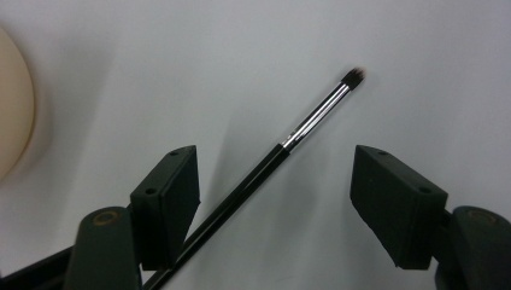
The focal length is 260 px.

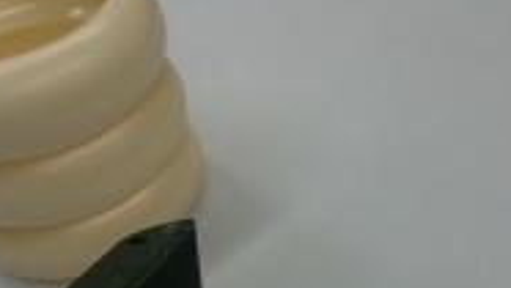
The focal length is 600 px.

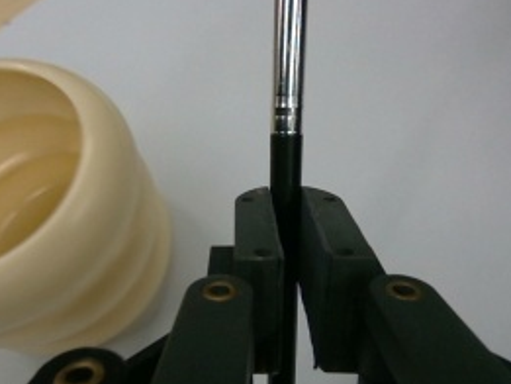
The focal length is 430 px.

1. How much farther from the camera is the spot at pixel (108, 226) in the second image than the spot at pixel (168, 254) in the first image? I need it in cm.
16.5
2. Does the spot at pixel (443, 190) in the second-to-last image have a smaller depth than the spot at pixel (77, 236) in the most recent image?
nope
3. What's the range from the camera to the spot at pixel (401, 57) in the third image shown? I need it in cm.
28.2
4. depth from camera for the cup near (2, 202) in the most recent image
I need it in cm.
19.8
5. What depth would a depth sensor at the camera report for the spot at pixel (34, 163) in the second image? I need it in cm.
21.1
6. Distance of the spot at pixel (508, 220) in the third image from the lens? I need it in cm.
23.1
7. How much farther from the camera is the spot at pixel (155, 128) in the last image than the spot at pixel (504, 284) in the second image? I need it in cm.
3.7
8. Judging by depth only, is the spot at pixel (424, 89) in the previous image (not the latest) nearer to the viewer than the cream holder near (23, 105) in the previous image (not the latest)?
nope
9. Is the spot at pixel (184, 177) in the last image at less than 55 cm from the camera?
yep
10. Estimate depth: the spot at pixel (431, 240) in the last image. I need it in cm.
22.6
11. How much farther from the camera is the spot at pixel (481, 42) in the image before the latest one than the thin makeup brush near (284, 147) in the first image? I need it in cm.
22.1
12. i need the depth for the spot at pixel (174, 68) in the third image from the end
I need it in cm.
12.8
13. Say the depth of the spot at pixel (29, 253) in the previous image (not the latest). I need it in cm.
23.6
